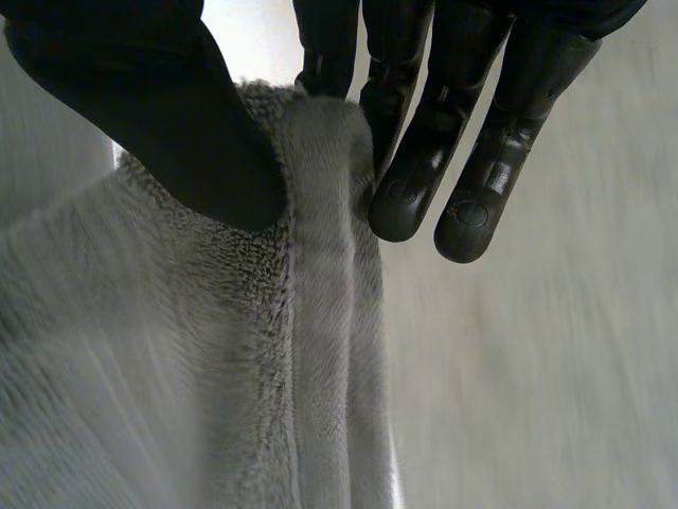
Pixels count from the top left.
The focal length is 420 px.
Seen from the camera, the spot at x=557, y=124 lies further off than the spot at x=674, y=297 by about 7.3cm.
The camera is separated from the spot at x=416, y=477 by 57.8cm.
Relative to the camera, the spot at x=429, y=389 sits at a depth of 58.3cm.
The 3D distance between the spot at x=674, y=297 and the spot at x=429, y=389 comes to 31.2cm.
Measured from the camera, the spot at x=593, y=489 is 48.7cm away.
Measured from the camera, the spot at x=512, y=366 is 53.9cm away.
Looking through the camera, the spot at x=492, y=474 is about 53.6cm away.
